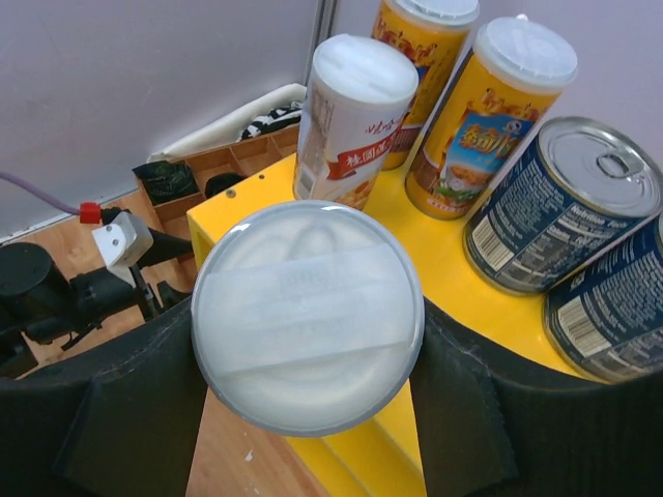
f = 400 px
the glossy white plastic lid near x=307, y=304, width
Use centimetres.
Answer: 6.5 cm.
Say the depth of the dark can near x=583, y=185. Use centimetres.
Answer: 24.2 cm.
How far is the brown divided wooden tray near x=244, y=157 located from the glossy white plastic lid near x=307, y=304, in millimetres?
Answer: 714 mm.
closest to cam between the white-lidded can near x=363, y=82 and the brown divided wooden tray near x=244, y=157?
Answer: The white-lidded can.
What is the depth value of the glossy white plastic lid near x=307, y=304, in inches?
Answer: 4.5 in.
